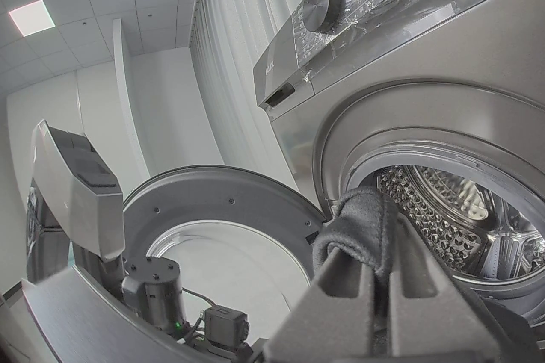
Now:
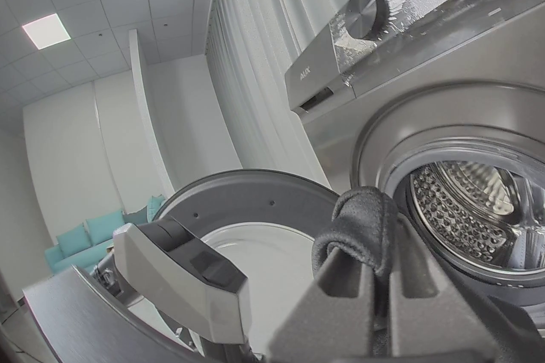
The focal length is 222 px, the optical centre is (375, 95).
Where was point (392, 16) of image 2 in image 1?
[347, 7]
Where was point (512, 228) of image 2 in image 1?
[487, 233]
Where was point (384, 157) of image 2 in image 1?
[344, 158]
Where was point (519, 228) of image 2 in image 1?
[494, 235]
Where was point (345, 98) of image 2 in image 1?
[305, 95]
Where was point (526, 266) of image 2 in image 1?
[498, 276]
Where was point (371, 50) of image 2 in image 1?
[327, 43]
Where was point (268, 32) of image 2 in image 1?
[251, 26]
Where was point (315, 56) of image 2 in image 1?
[279, 49]
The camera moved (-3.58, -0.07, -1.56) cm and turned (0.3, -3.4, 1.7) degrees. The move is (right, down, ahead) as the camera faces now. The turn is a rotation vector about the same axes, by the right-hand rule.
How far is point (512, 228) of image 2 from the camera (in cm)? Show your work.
Same point in image 1: (487, 233)
Lens distortion: too large to triangulate
Depth ≈ 49.6 cm
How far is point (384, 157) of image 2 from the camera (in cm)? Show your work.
Same point in image 1: (344, 158)
Lens distortion: small
Corrected for the turn = (344, 158) rotated by (-0.3, 3.4, -1.7) degrees = (359, 160)
Disparity in x = 359 − 384 = -25 px
Pixels from centre = 359 − 375 = -16 px
Depth = (focal length × move right − pixels from centre × move ahead) / disparity = (222 × (-3.58) − (-16) × (-1.56)) / (-25) = (-794.76 − 24.96) / (-25) = -819.72 / (-25) = 32.8 cm
